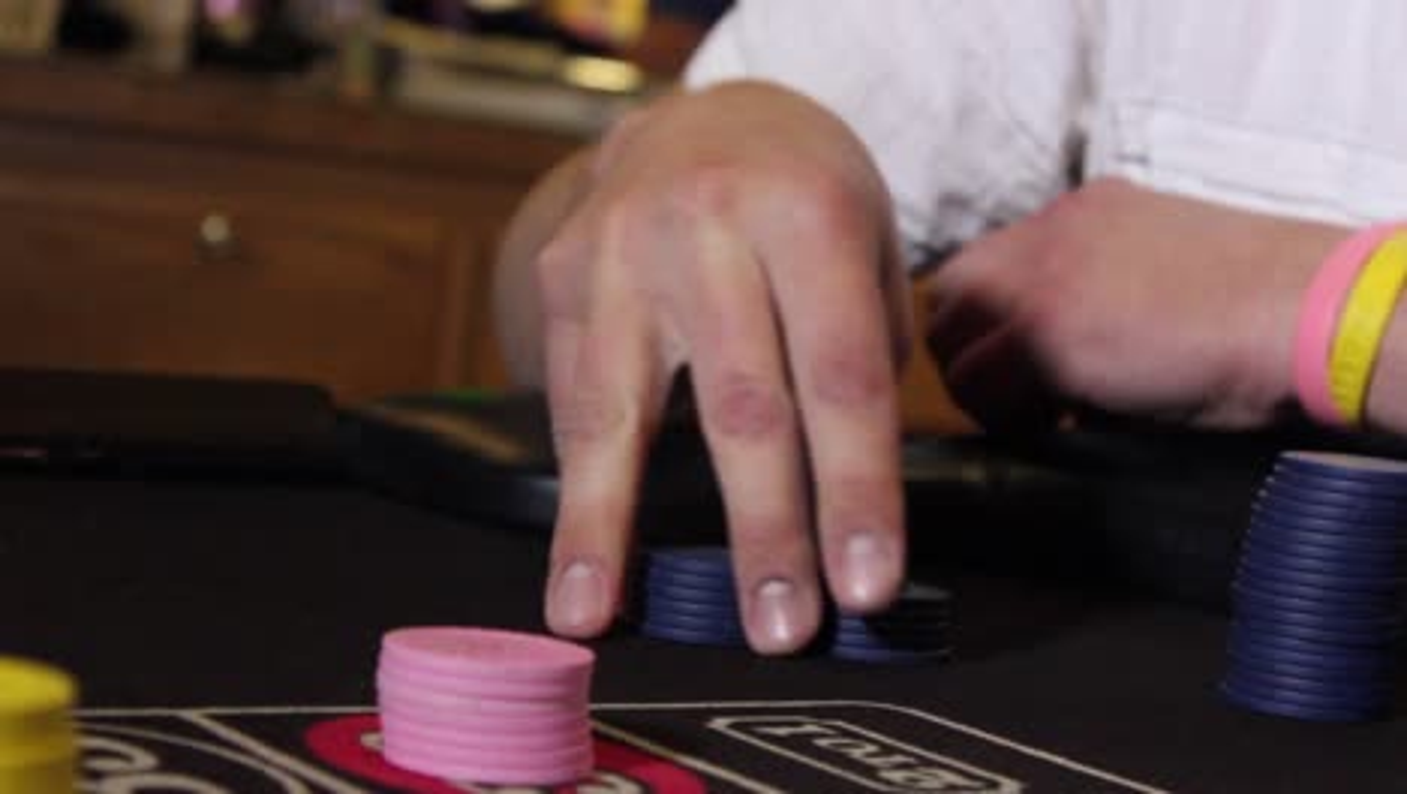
1. What is the direct line distance between the pink wristband at [1327, 320] and the pink poker chip at [491, 720] (cm)? Just the number.
39.9
2. The blue poker chip at [1291, 708] — depth (cm)? Just the number.
89.6
3. Which is the closer of the two, the pink wristband at [1327, 320] or the pink poker chip at [491, 720]?
pink poker chip
4. Would you say the spot at [1080, 563] is behind the spot at [732, 612], depth-wise, from the camera's view?
yes
5. Work out how far the blue poker chip at [1291, 708] is from the spot at [993, 473]. Answer in cm. Just the number.
23.9
